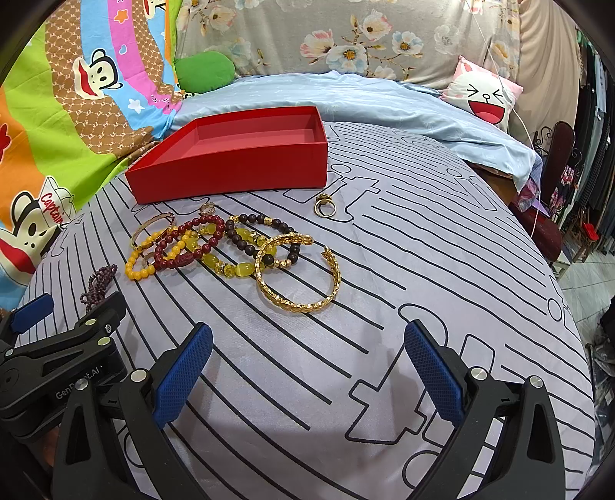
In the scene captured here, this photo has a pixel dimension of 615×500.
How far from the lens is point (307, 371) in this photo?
12.1 centimetres

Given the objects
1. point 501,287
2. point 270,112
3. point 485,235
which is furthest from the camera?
point 270,112

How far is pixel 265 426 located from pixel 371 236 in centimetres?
16.1

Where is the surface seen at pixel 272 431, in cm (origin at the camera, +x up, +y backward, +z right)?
(-8.7, -9.7, -1.8)

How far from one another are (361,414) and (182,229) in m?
0.201

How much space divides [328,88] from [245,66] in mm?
680

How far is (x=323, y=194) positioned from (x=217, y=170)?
0.111 meters

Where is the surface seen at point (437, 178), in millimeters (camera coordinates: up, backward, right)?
(107, -272, 172)

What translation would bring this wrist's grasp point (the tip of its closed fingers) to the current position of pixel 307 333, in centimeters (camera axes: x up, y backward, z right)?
(-0.8, -0.9, -0.2)

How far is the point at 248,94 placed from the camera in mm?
629

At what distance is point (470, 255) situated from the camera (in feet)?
0.580

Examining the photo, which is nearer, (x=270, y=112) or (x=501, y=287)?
(x=501, y=287)

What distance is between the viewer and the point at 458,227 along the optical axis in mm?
203

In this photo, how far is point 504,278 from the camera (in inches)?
6.16

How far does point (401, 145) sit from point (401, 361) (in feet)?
1.196

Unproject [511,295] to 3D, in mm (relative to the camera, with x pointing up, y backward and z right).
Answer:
(-30, -144, 169)

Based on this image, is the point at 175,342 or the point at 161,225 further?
the point at 161,225

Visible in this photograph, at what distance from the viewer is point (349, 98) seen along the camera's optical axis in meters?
0.542

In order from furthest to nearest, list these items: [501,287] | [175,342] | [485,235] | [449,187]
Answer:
[449,187] → [485,235] → [501,287] → [175,342]

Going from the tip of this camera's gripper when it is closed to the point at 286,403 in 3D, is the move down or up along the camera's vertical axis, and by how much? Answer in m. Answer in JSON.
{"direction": "down", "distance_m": 0.039}

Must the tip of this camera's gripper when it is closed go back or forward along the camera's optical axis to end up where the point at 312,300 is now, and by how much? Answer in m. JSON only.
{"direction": "forward", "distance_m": 0.025}

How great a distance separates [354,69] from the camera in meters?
0.970

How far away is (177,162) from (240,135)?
0.227m

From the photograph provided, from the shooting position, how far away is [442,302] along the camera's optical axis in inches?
5.81

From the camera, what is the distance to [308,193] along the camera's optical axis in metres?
0.240

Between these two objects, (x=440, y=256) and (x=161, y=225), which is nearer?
(x=440, y=256)

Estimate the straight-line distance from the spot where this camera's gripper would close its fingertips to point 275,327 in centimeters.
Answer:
2.5
